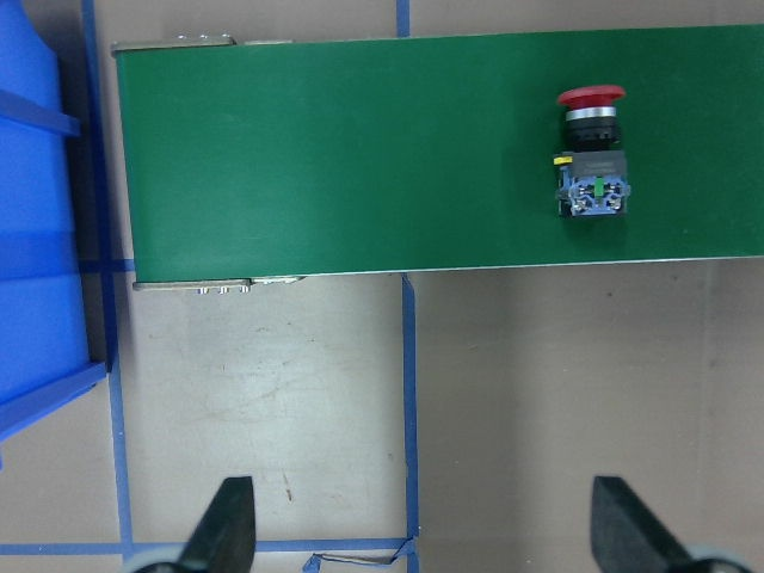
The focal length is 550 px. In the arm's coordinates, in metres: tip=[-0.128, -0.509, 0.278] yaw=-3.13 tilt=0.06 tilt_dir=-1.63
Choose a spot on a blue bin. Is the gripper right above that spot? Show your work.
Blue bin: pixel (45, 367)
Spot straight below the gripper: (402, 339)
Gap right in the image ≈ -0.250 m
Gap up in the image ≈ -0.004 m
Image right, in the arm's axes = (cos(yaw), sin(yaw)) = (cos(-3.13), sin(-3.13)) = (-1.000, -0.012)
Image up, in the arm's axes = (-sin(yaw), cos(yaw)) = (0.012, -1.000)
Move = gap right × image right + gap up × image up = -0.250 × (-1.000, -0.012) + (-0.004) × (0.012, -1.000) = (0.250, 0.007) m
New position = tip + move = (-0.128, -0.509) + (0.250, 0.007) = (0.122, -0.502) m
Distance to move = √(0.250² + 0.007²) = 0.250 m
Lined up (within 0.02 m)? 0.250 ≥ 0.02, so no
